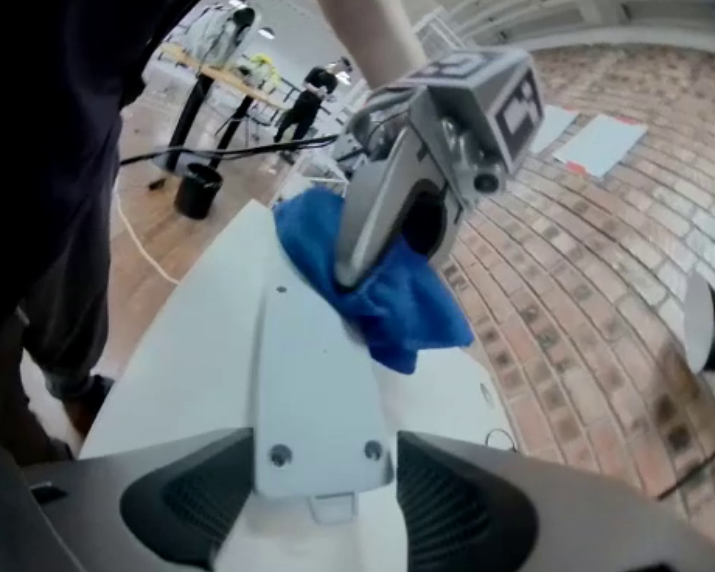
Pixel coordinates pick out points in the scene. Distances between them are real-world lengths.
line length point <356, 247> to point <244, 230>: 13.3cm.
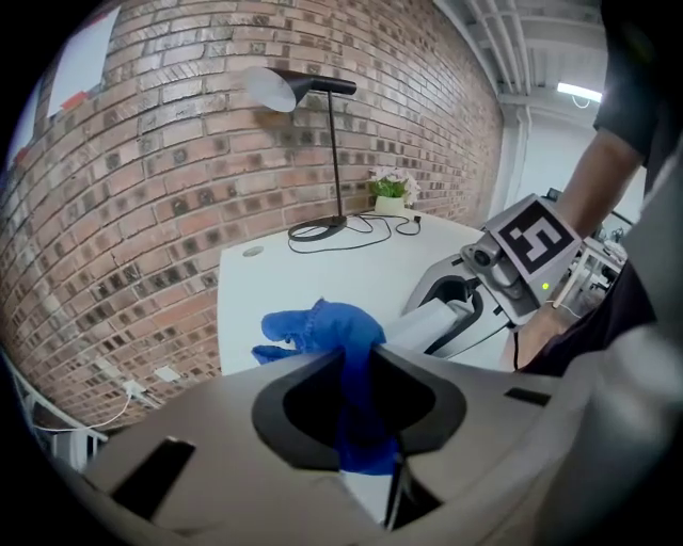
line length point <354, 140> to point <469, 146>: 132.8cm.
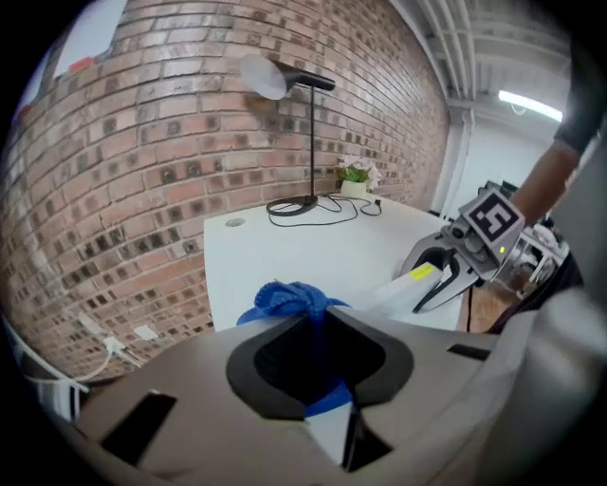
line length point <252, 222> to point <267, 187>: 17.4cm.
